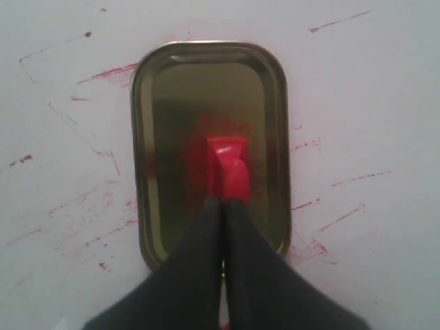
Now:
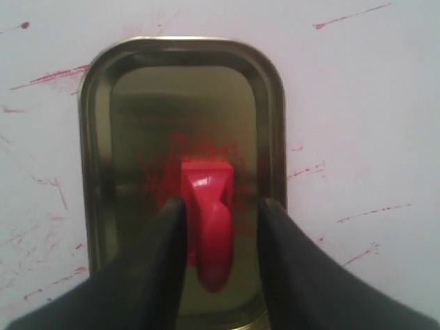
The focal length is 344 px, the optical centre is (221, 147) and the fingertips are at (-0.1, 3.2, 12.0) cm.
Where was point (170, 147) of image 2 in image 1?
[198, 127]
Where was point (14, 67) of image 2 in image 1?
[79, 66]
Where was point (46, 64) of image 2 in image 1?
[104, 63]
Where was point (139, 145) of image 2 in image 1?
[175, 124]
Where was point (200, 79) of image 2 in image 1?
[221, 73]
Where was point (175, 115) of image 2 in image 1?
[202, 101]
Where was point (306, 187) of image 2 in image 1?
[305, 157]
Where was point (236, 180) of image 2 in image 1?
[250, 152]
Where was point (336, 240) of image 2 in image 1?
[330, 201]
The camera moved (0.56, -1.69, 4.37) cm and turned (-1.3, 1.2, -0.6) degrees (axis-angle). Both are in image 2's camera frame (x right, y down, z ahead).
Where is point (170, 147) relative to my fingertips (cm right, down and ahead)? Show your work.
Match in image 1: (198, 127)
Lens distortion: small
Corrected for the turn = (198, 127) rotated by (1.3, -1.2, 0.6) degrees = (191, 119)
Shift in y = 119 - 147 = -28 px
Pixels from centre = 119 - 147 = -28 px
Depth = (focal length * move down - pixels from centre * move ahead) / shift = (344 * (-1.69) - (-28) * 4.37) / (-28) = (-581.36 - (-122.36)) / (-28) = -459 / (-28) = 16.4 cm
Right of the camera = (x - centre x) * depth / focal length = (170 - 221) * 16.4 / 344 = -2.4 cm
Down from the camera = (y - centre y) * depth / focal length = (147 - 147) * 16.4 / 344 = 0.0 cm
Offset = (right, down, depth) - fingertips = (-2.4, 0.0, 16.4) - (-0.1, 3.2, 12.0) = (-2.3, -3.2, 4.4) cm
Is that point where the fingertips would close? no
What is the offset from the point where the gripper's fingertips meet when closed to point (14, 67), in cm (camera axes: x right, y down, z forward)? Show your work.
Match in image 1: (79, 66)
Lens distortion: small
Corrected for the turn = (79, 66) rotated by (1.3, -1.2, 0.6) degrees = (71, 55)
Shift in x = 71 - 14 = 57 px
Pixels from centre = 71 - 221 = -150 px
Depth = (focal length * move right - pixels from centre * move ahead) / shift = (344 * 0.56 - (-150) * 4.37) / 57 = (192.64 - (-655.5)) / 57 = 848.14 / 57 = 14.9 cm
Right of the camera = (x - centre x) * depth / focal length = (14 - 221) * 14.9 / 344 = -9.0 cm
Down from the camera = (y - centre y) * depth / focal length = (67 - 147) * 14.9 / 344 = -3.5 cm
Offset = (right, down, depth) - fingertips = (-9.0, -3.5, 14.9) - (-0.1, 3.2, 12.0) = (-8.9, -6.7, 2.9) cm
Is that point where the fingertips would close? no
